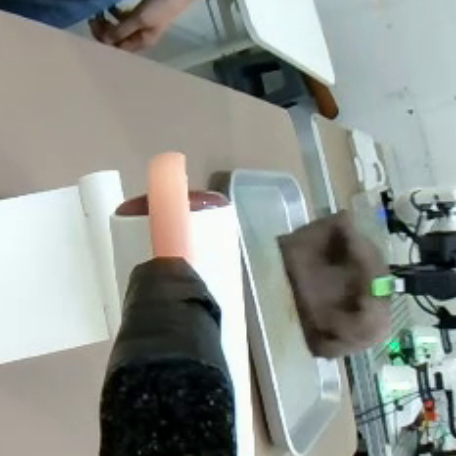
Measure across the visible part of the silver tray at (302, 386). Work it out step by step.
Real span ≈ 36.2 cm
Edges: (255, 170), (313, 444)
Apparent span = √((313 - 255)² + (444 - 170)²) = 280 px
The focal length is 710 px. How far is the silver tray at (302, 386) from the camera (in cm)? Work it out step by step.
Depth = focal length · real span / apparent span = 710 · 36.2 / 280 = 91.8 cm
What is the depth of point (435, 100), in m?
3.353
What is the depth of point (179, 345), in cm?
9.5
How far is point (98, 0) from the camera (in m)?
0.791
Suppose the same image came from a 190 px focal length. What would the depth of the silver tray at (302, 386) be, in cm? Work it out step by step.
Depth = focal length · real span / apparent span = 190 · 36.2 / 280 = 24.6 cm
